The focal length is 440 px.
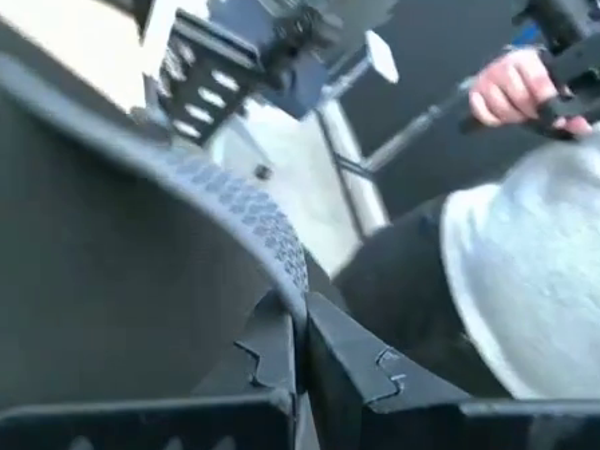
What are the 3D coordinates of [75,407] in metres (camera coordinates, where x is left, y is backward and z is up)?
(0.018, -0.034, -0.015)

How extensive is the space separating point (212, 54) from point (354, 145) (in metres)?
2.131

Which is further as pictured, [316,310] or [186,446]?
[316,310]

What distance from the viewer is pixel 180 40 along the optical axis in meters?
0.673

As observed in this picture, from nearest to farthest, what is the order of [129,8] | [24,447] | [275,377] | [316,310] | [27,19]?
[24,447] → [275,377] → [316,310] → [27,19] → [129,8]

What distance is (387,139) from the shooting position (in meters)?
2.609

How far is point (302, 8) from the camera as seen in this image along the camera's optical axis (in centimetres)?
71.7

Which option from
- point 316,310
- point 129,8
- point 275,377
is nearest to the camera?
point 275,377

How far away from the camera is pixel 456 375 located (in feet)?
2.107

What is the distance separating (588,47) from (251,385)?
1.730 feet

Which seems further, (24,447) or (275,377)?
(275,377)

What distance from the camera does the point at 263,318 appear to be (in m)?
0.087

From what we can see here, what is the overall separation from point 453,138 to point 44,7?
2.144 meters

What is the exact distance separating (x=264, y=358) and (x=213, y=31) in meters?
0.755

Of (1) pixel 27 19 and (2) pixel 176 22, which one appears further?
(2) pixel 176 22

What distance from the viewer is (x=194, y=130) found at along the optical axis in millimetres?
815

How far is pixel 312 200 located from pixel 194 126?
1571mm

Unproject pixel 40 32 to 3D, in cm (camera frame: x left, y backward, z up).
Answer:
(31.1, -49.1, 23.1)

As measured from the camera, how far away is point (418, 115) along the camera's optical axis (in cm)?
248.3

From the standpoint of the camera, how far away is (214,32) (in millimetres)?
727

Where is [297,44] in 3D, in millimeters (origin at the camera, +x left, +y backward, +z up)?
(5, -737, 304)

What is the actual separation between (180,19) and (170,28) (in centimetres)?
8.0

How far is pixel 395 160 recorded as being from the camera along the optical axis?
2572 millimetres
